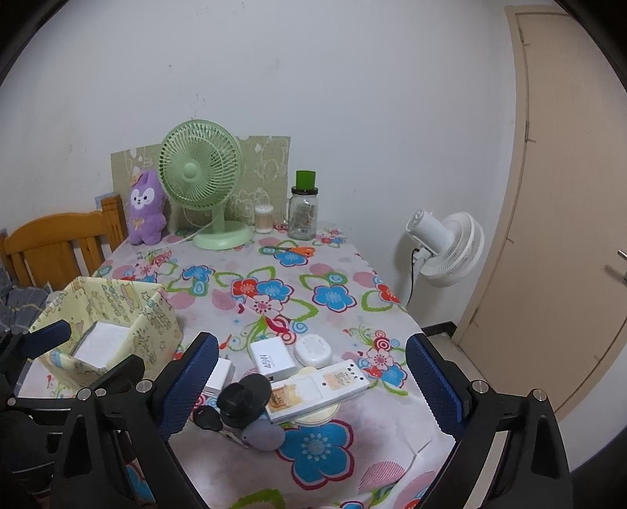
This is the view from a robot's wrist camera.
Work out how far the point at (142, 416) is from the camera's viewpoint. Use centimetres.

4.8 cm.

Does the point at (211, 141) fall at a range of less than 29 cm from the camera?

Nope.

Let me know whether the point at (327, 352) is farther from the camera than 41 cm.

Nope.

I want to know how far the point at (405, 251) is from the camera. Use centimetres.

94.2 cm.

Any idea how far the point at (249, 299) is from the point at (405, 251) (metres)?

0.735 m.

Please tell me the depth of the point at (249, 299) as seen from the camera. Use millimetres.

412 mm.

